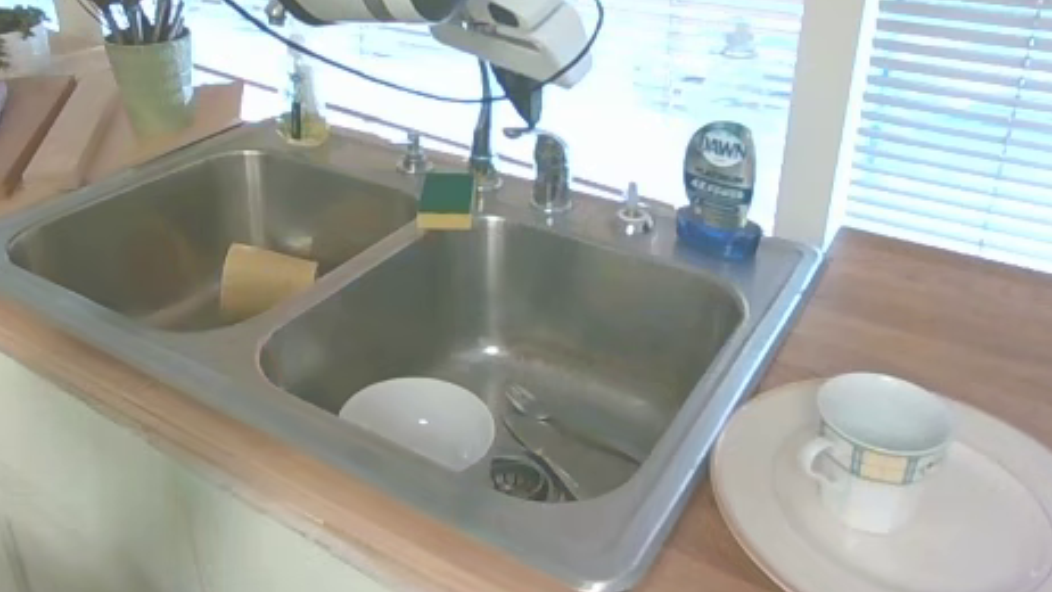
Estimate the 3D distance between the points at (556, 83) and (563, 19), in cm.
6.2
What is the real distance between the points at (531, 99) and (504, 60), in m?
0.07
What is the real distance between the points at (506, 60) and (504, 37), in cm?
2.9
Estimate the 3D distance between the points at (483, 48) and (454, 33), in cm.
4.2
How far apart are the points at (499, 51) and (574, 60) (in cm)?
8.7
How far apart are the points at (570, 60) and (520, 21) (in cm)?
6.6
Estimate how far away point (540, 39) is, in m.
0.78
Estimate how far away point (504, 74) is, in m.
0.90
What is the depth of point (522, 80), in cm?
88.8
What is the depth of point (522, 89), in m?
0.90
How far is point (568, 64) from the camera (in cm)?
80.3
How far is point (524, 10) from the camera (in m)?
0.77
